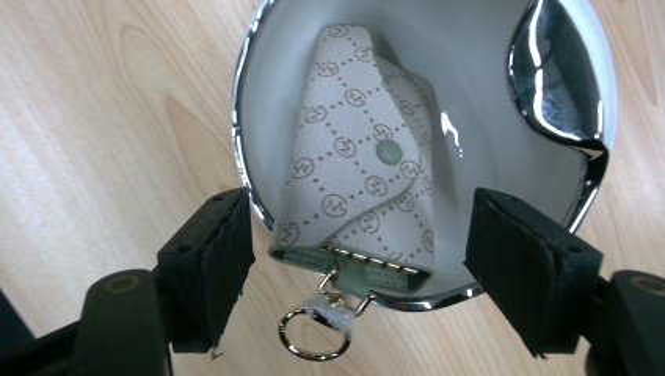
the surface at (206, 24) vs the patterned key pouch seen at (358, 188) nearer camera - The patterned key pouch seen at (358, 188)
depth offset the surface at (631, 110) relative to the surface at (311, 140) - 10 centimetres
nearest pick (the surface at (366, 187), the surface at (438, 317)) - The surface at (366, 187)
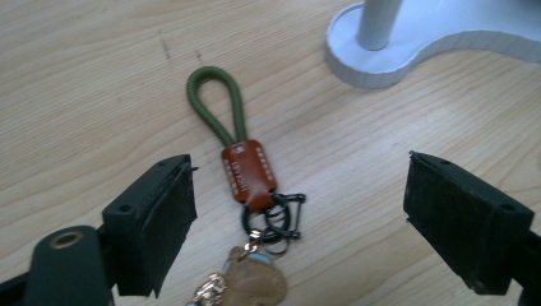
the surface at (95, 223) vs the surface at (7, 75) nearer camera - The surface at (95, 223)
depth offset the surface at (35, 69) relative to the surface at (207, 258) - 6 centimetres
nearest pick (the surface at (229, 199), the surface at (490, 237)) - The surface at (490, 237)
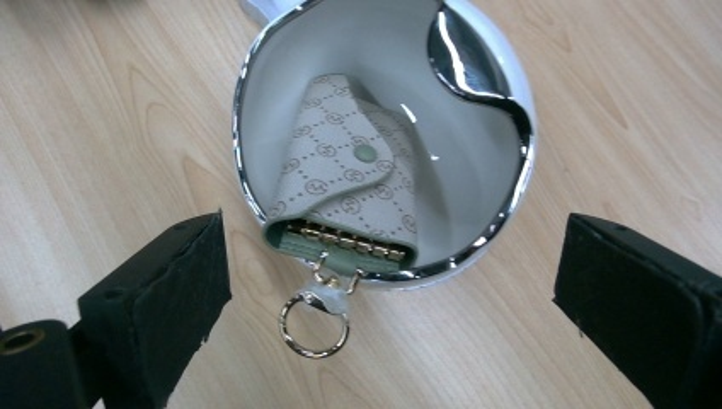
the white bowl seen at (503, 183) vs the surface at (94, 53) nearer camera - The white bowl seen at (503, 183)
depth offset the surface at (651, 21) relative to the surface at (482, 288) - 6 centimetres
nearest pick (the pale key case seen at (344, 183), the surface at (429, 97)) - The pale key case seen at (344, 183)
